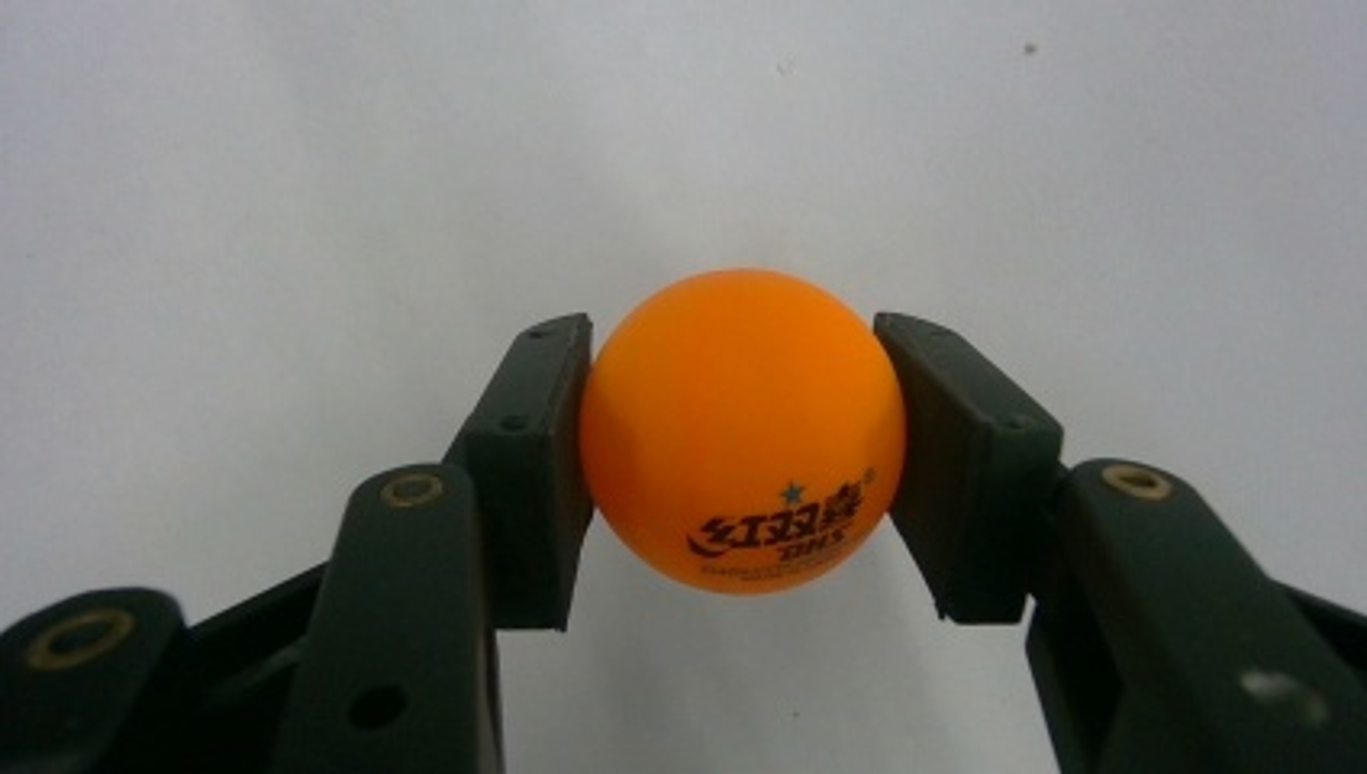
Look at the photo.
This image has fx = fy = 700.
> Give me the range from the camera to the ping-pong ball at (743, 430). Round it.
8 cm
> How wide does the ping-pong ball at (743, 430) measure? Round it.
4 cm
